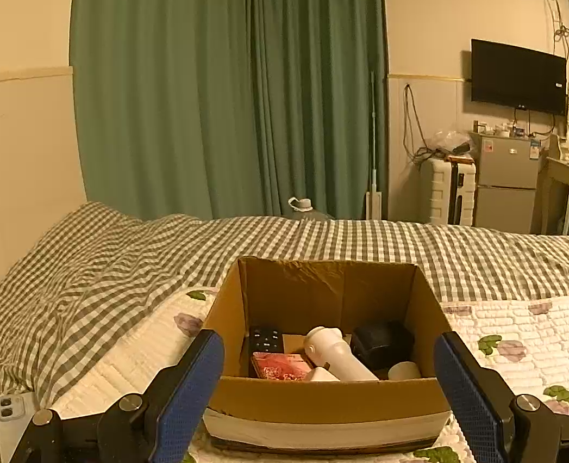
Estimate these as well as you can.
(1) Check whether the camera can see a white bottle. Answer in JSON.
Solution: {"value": true}
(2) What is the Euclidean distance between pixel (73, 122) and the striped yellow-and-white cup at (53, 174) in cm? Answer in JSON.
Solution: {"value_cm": null}
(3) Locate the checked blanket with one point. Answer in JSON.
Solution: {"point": [68, 289]}
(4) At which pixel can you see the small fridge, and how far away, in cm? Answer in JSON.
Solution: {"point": [505, 185], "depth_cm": 164.3}
